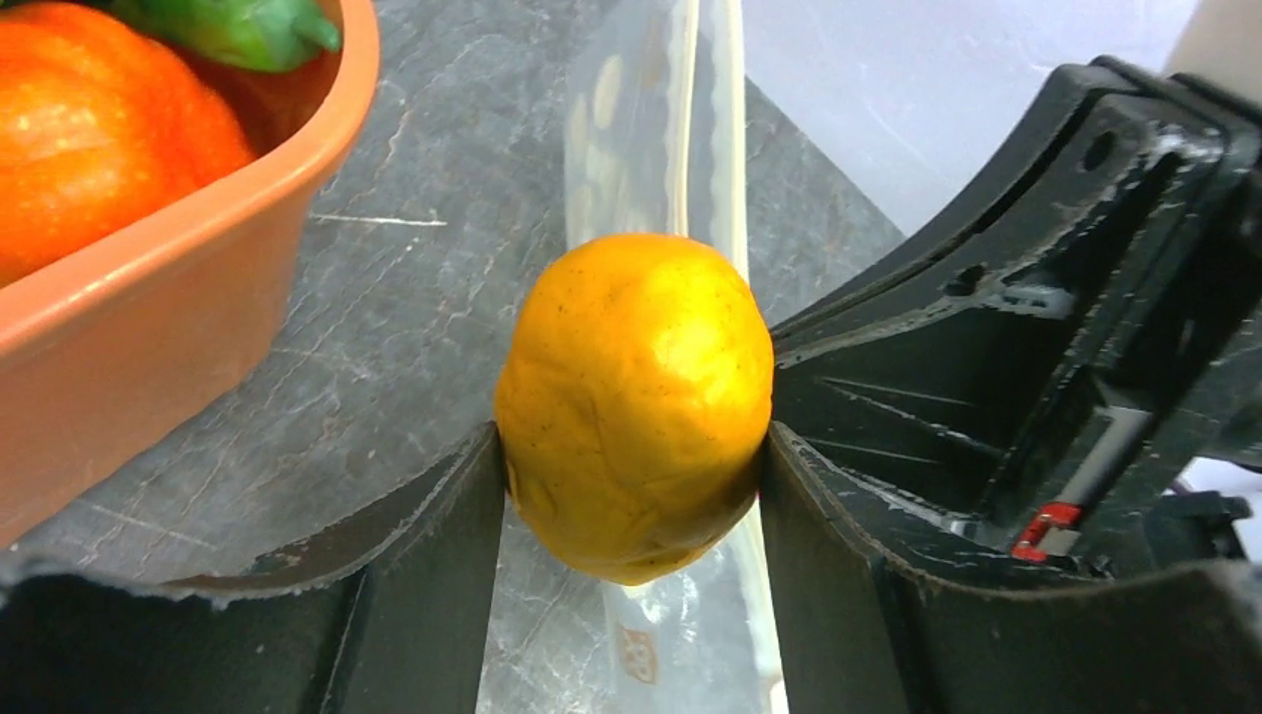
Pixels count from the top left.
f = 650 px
Input: Please work out how wide the dimpled orange-yellow fruit is. In inches, please. Leave out the unit.
Output: 2.1
Input: Can you tell how far the dimpled orange-yellow fruit is from the camera (inches)? Leave out the unit.
Output: 4.3
